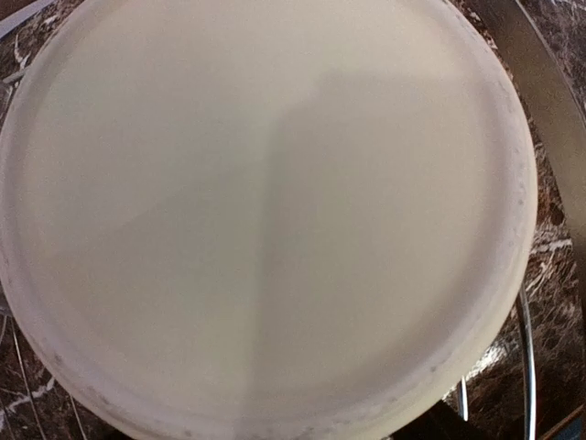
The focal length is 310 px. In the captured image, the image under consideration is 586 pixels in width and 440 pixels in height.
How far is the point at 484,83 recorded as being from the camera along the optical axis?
0.061 metres

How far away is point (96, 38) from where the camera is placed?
0.068 metres

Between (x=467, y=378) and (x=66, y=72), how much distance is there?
0.223 metres

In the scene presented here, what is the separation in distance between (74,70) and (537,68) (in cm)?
30.4

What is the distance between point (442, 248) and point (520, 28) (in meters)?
0.284

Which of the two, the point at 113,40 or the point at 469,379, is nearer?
the point at 113,40

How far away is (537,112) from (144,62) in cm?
25.1

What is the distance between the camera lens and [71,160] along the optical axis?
0.062 meters

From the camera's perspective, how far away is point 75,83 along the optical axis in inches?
2.62

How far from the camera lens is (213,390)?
0.048m

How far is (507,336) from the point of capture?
0.477ft

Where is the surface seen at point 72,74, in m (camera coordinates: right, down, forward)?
(-0.059, -0.041, 0.067)

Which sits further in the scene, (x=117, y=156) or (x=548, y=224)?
(x=548, y=224)

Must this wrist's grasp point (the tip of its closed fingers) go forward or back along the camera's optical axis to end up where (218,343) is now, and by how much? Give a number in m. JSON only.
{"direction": "back", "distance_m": 0.040}

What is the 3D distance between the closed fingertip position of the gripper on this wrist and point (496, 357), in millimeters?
134

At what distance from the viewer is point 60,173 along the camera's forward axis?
61 millimetres

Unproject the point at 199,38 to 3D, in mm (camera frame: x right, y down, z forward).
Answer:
(-21, -45, 66)

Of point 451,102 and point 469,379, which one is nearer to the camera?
point 451,102

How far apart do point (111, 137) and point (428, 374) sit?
8.2 centimetres

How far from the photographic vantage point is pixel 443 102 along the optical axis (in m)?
0.062

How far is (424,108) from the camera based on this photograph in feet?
0.203

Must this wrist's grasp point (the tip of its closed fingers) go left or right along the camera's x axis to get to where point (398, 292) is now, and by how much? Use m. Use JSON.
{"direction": "right", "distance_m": 0.019}

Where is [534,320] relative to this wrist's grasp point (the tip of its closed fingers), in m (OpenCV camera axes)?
(0.154, 0.008, 0.055)

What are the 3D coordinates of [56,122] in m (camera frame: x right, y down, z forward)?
(-0.060, -0.026, 0.064)

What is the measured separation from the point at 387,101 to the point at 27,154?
0.089 m
